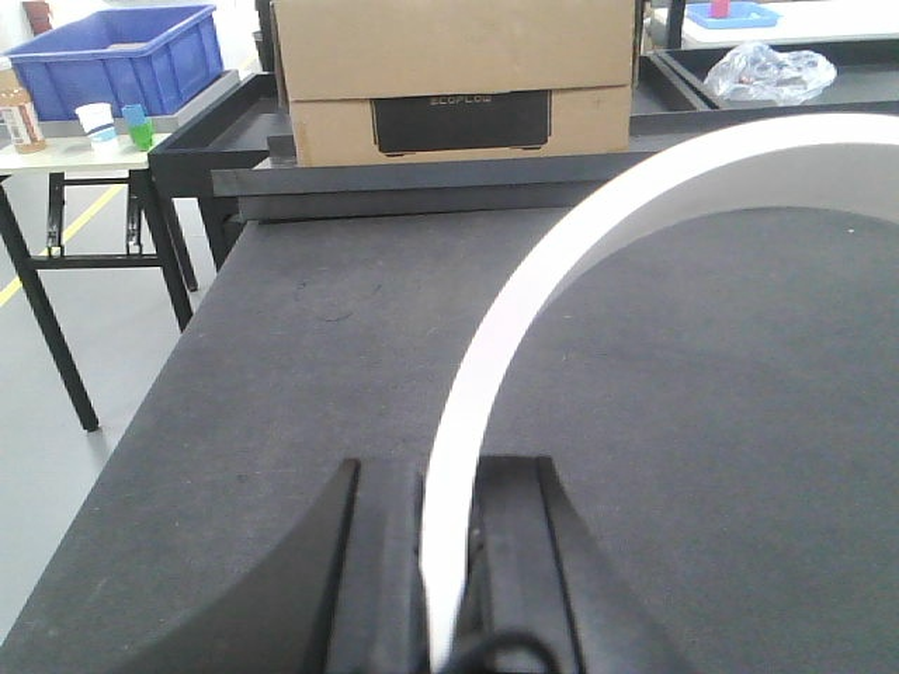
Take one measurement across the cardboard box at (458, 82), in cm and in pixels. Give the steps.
Actual span: about 46.8 cm
Edges: (285, 82), (630, 82)
Apparent span = 630 - 285 = 345 px
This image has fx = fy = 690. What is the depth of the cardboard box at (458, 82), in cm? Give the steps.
Distance = focal length * actual span / apparent span = 690 * 46.8 / 345 = 93.6 cm
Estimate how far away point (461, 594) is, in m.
0.086
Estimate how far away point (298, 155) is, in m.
0.989
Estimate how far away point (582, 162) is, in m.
0.979
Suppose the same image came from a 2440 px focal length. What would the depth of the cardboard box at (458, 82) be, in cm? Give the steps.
Distance = focal length * actual span / apparent span = 2440 * 46.8 / 345 = 331.0 cm
